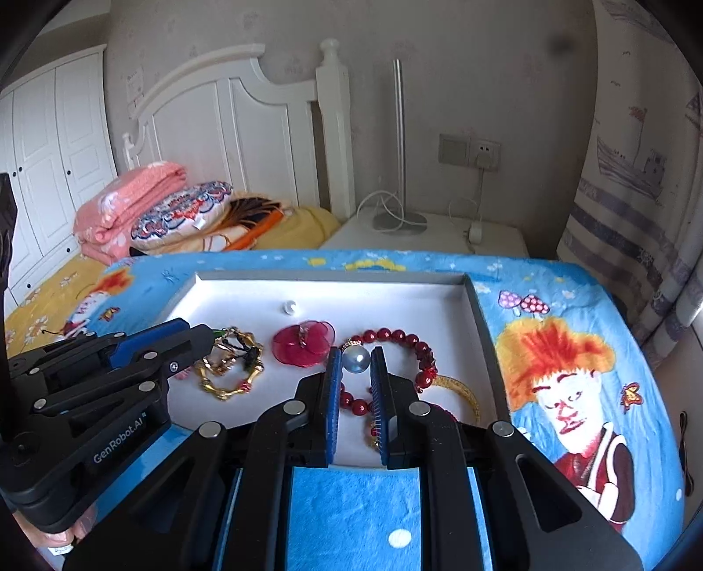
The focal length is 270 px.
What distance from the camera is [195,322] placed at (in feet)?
0.786

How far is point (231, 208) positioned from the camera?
31.30 inches

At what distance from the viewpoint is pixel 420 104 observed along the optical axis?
59.9 centimetres

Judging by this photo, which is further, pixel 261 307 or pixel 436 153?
pixel 436 153

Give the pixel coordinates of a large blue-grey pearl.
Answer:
(355, 358)

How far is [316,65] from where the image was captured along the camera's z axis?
2.001ft

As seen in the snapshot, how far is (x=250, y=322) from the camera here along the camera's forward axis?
238 millimetres

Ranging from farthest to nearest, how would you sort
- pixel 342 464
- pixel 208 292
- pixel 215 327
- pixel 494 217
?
1. pixel 494 217
2. pixel 208 292
3. pixel 215 327
4. pixel 342 464

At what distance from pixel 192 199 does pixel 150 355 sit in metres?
0.738

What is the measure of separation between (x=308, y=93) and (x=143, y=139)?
1.128 m

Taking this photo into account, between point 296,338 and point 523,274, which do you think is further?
point 523,274

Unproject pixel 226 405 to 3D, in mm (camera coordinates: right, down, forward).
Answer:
(-95, 86, 174)

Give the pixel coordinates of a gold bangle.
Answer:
[461,390]

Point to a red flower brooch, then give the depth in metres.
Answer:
(303, 343), 0.193 metres

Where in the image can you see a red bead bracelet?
(397, 338)

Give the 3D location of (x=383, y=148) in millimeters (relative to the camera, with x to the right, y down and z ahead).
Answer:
(88, -419, 717)

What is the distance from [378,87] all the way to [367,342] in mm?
733

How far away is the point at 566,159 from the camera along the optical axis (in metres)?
0.510

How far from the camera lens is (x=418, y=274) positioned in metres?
0.243

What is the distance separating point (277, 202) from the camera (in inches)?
31.63

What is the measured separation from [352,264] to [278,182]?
2.350 ft

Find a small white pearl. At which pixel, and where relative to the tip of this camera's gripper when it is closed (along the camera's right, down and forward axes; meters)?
(289,306), offset (-0.060, -0.021, 0.116)
